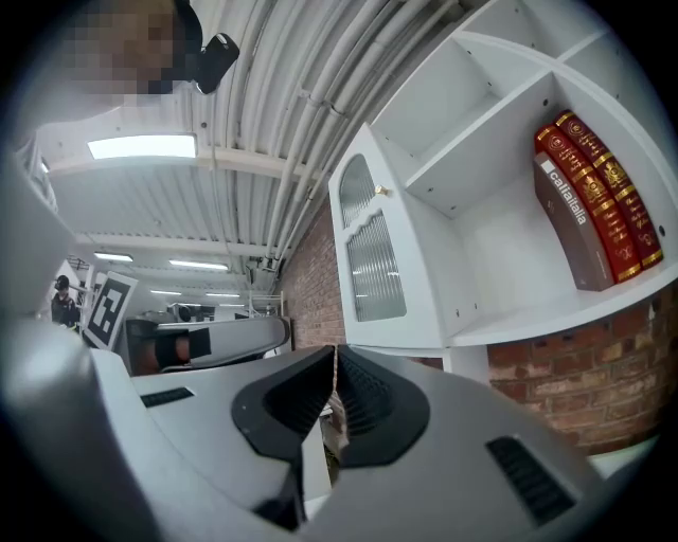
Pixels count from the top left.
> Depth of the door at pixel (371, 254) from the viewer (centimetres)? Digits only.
39
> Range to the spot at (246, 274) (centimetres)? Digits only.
335
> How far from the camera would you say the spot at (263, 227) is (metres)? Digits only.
2.43
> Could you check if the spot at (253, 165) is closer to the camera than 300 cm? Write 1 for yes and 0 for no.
1
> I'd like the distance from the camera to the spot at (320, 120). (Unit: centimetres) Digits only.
105
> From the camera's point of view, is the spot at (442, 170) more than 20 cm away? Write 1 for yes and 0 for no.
1
